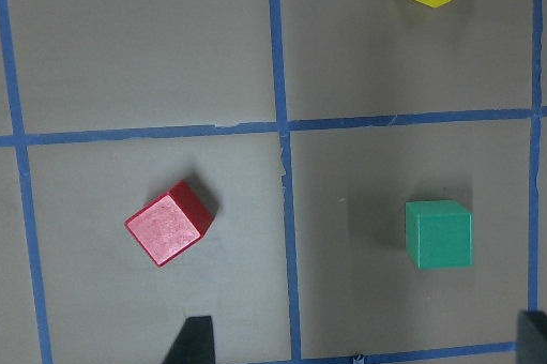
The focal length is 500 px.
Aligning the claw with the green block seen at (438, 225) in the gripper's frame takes 8.6 cm to the right and 4.2 cm down.
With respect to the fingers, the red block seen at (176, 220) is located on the left.
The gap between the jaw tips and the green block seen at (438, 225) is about 28.7 cm.
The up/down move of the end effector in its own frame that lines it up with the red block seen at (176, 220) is 3.3 cm down.
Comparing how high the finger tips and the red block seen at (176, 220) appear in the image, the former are lower.
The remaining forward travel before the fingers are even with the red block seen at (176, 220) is 25.4 cm.
